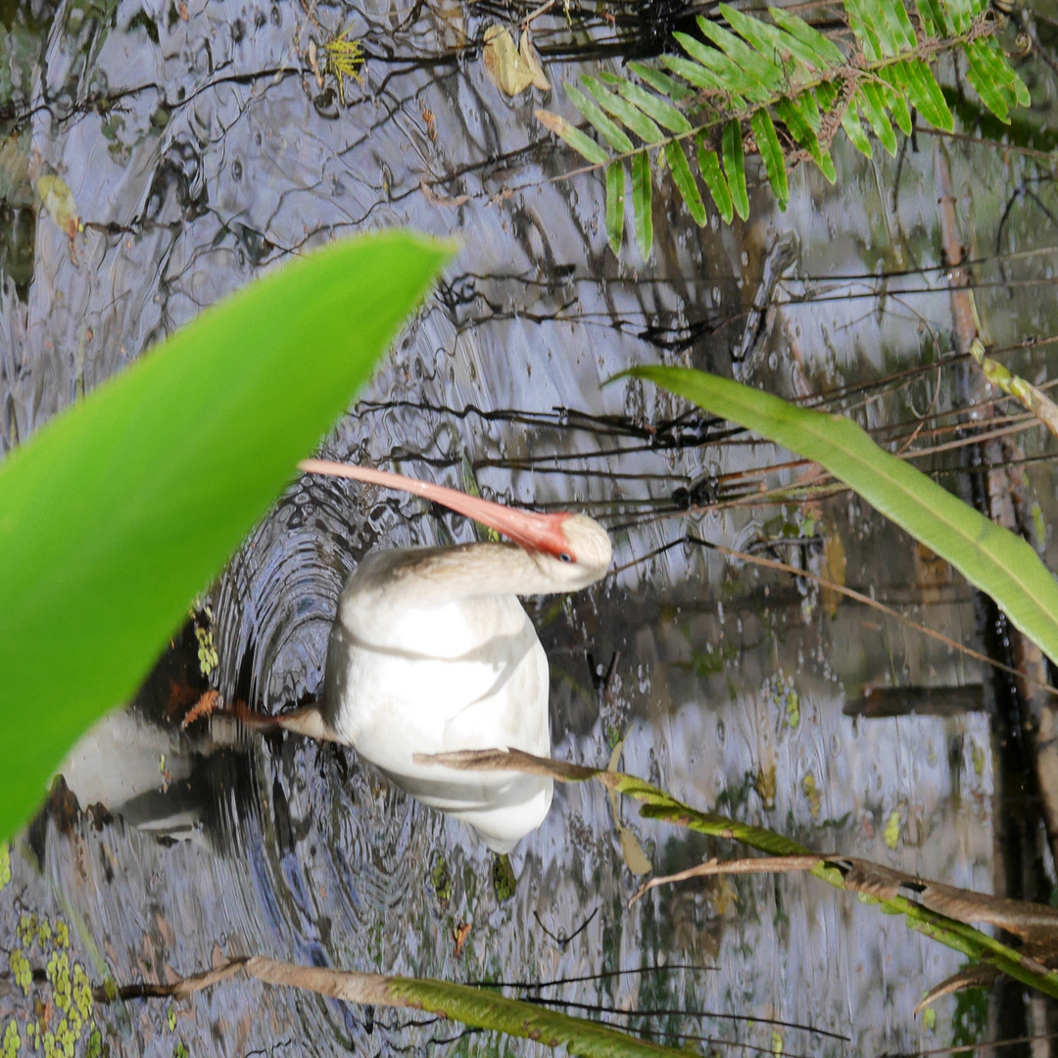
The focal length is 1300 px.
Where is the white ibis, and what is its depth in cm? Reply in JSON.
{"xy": [454, 655], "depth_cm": 68.9}
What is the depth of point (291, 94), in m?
0.75
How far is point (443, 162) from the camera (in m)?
0.84
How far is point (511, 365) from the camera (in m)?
0.91
